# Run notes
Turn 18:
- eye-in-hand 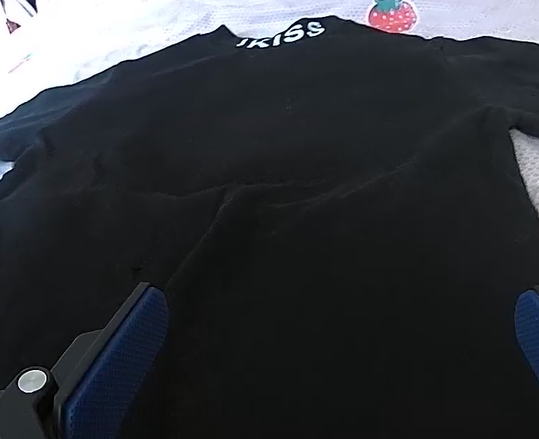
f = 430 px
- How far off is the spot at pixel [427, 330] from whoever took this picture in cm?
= 17.6
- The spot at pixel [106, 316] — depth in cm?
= 22.7
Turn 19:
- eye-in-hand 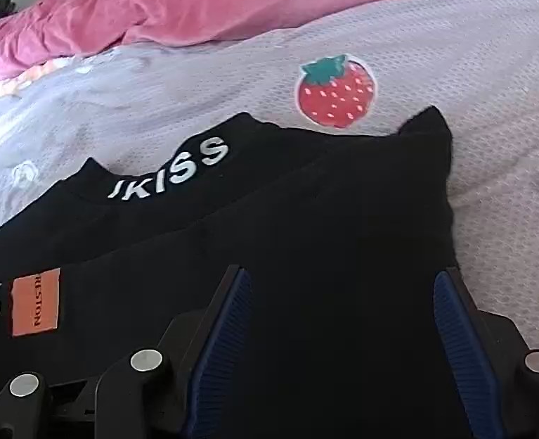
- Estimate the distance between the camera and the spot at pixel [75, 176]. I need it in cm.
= 31.3
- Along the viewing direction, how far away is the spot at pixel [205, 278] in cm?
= 21.7
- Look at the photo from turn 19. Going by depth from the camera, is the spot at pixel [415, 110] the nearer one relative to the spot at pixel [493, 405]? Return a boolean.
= False
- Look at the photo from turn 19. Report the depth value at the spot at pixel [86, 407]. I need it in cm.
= 7.6
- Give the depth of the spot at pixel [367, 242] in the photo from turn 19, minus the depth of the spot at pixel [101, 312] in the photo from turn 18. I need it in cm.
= -4.0
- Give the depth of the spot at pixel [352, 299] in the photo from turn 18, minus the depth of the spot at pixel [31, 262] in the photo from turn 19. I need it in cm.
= -7.6
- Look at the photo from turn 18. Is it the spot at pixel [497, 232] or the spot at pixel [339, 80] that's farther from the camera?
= spot at pixel [339, 80]
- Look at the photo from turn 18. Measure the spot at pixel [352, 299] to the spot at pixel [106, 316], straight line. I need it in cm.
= 13.5
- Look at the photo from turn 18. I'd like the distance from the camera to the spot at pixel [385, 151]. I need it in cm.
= 27.2
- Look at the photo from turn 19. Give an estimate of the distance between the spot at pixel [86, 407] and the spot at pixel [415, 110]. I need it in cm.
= 24.9
